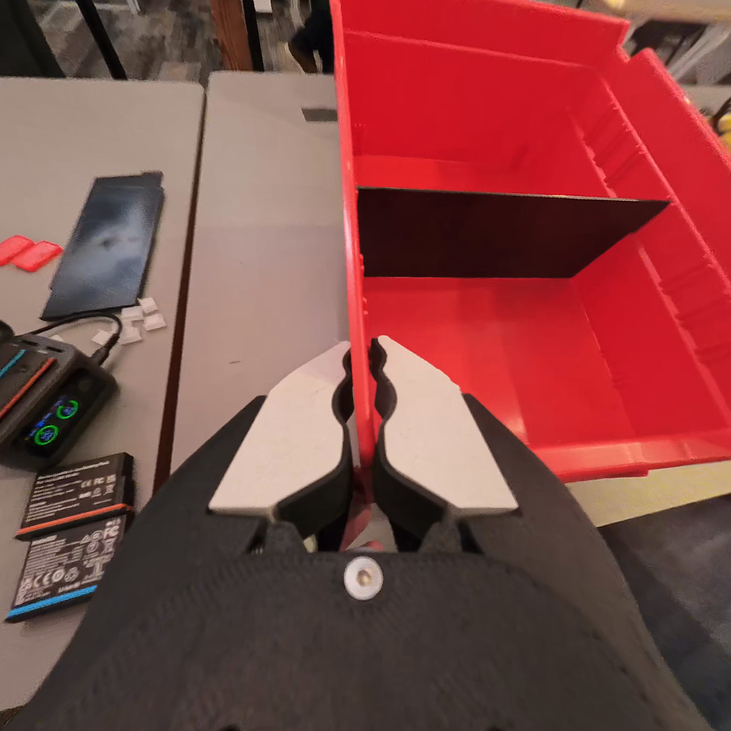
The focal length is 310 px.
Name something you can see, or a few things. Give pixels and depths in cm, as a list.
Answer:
- red bin (358, 316): 11.1 cm

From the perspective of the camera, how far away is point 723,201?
16.3 centimetres

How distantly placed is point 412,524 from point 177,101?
2.192 feet

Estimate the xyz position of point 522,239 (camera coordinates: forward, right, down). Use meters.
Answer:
(0.204, 0.105, -0.084)

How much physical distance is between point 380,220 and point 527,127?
0.198 m

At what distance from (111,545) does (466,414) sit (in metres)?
0.220

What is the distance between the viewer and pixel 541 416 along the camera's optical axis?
0.669 feet

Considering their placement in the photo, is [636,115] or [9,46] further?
[9,46]

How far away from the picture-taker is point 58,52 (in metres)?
2.083

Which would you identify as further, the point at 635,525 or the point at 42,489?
the point at 635,525

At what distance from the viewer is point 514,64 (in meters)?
0.226

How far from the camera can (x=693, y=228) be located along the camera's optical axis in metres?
0.176

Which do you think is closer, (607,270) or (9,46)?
(607,270)

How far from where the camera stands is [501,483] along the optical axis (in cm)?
6.8

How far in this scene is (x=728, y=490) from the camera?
8.85 inches

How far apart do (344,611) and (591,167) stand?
316 millimetres

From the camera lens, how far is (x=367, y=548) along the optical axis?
0.610ft

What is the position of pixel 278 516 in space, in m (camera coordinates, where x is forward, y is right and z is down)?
(0.062, -0.018, 0.031)
